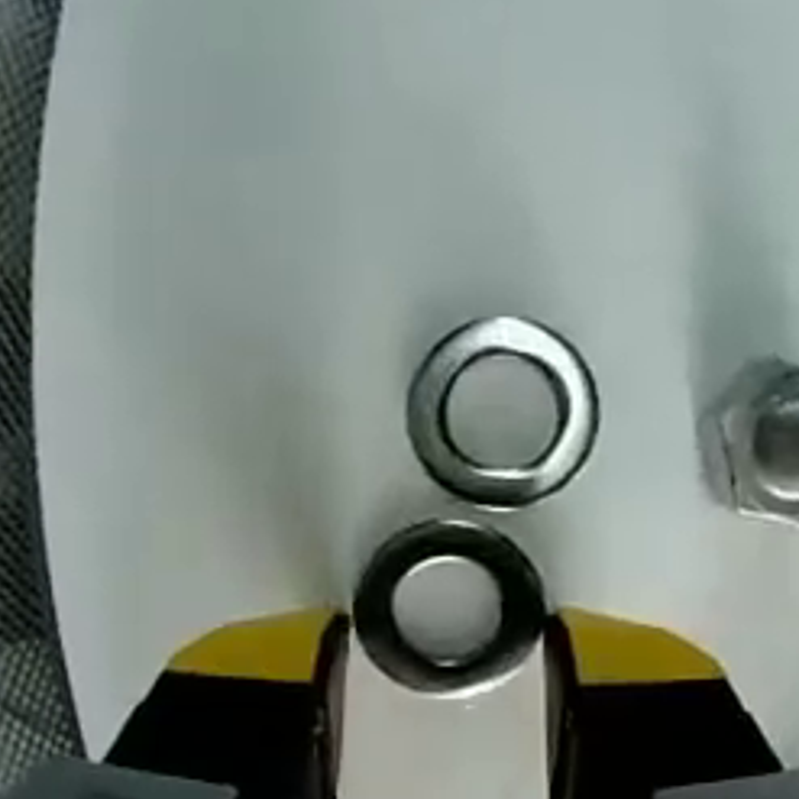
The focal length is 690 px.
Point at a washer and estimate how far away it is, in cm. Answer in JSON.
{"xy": [496, 486], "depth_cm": 12.4}
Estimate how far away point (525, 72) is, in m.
0.14
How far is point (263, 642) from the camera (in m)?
0.09
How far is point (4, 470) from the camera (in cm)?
14.2
